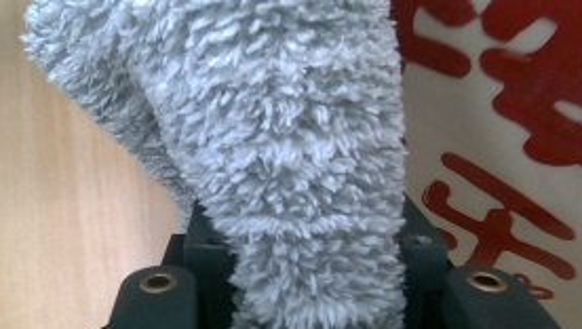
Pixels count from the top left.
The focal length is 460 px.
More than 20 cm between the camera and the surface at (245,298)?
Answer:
No.
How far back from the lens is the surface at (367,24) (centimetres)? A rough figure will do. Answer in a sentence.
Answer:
From the lens, the surface at (367,24) is about 7 cm away.
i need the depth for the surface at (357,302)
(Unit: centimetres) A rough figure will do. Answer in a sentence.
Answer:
The range from the camera to the surface at (357,302) is 7 cm.
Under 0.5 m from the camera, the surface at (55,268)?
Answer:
Yes.
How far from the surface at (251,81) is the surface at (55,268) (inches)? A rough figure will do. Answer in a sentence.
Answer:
The estimated distance from the surface at (251,81) to the surface at (55,268) is 8 in.
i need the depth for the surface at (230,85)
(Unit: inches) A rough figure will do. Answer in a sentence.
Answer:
The range from the camera to the surface at (230,85) is 3 in.
